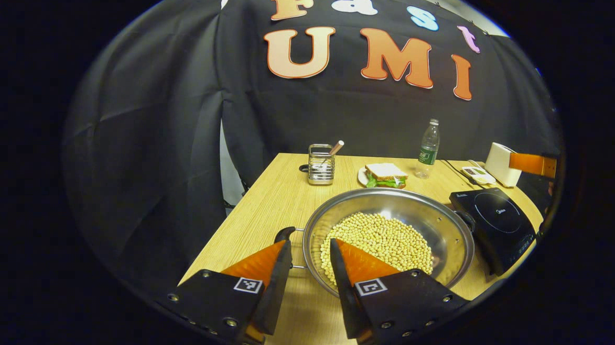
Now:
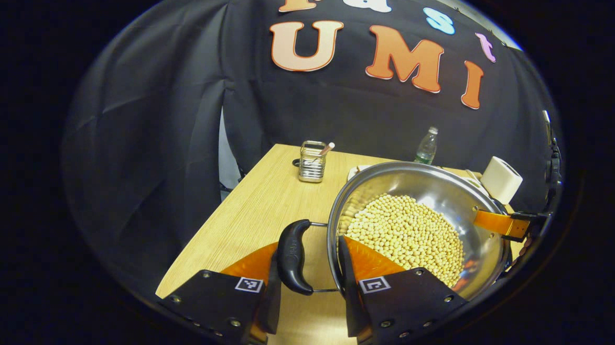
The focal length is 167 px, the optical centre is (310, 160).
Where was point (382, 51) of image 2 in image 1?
[375, 52]
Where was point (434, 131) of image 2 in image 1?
[435, 123]
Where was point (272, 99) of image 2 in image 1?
[271, 108]
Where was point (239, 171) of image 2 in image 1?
[242, 185]
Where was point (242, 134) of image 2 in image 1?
[243, 146]
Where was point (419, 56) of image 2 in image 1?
[409, 55]
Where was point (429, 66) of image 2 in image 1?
[420, 63]
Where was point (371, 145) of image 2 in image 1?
[374, 146]
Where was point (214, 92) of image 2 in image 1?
[212, 104]
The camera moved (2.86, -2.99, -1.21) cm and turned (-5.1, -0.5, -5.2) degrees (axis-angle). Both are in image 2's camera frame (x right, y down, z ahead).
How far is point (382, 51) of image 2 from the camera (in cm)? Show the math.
In image 1: (375, 52)
Lens distortion: too large to triangulate
Depth: about 50.4 cm
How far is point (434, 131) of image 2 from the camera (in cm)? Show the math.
In image 1: (435, 123)
Lens distortion: too large to triangulate
Depth: about 42.0 cm
